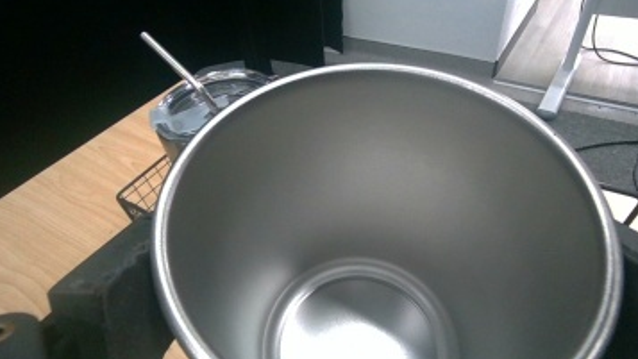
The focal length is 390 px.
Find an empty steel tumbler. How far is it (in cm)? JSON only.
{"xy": [386, 252], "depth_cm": 11.6}
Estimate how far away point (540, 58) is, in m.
1.778
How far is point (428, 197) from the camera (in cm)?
10.2
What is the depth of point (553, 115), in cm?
147.2
